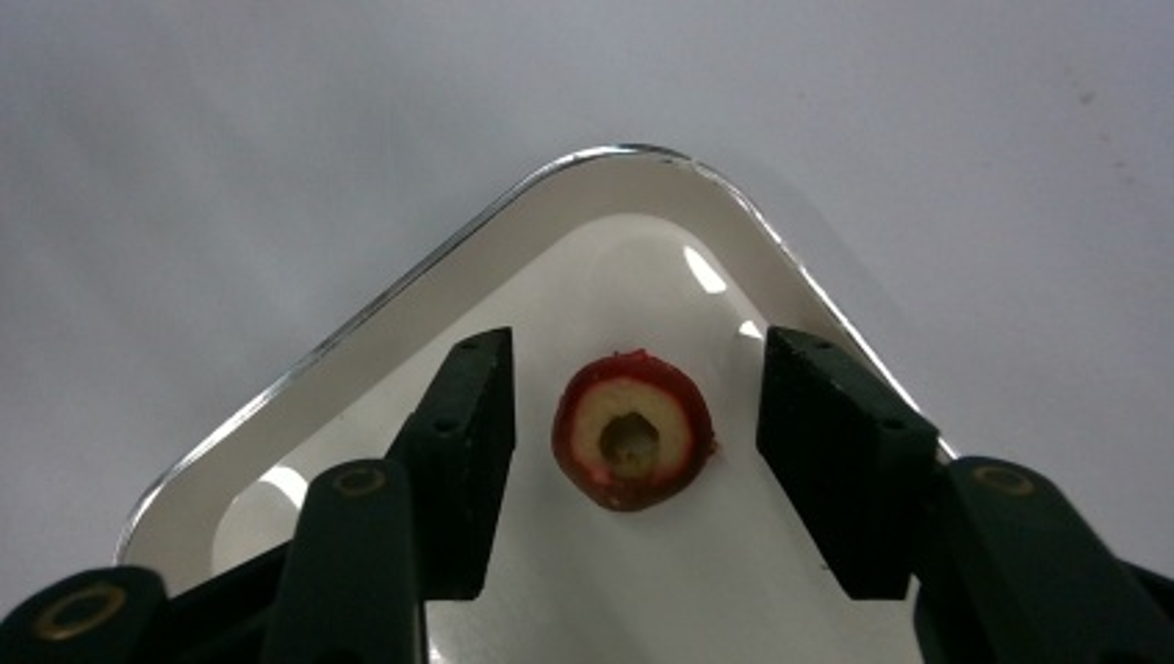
<question>check: width of the cored red fruit slice < 60 mm?
1. No 2. Yes</question>
<answer>2</answer>
<question>depth of the tray
1. 125 mm 2. 193 mm</question>
<answer>1</answer>
